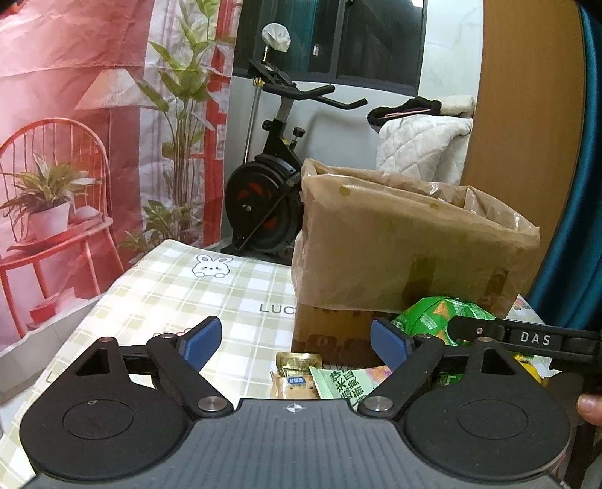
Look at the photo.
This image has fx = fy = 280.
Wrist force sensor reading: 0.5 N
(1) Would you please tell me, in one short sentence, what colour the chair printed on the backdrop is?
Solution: The printed chair is red.
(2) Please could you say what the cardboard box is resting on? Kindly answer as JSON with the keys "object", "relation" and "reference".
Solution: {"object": "cardboard box", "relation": "on", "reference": "table with a checked tablecloth"}
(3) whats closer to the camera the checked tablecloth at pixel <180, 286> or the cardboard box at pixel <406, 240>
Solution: the cardboard box
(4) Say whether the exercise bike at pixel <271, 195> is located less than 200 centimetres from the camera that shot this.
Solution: yes
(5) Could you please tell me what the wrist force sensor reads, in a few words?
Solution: 0.5 N
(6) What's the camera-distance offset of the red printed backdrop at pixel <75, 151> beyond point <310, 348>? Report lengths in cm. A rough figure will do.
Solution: 22 centimetres
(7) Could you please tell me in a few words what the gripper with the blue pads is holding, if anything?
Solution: Nothing, its jaws are open
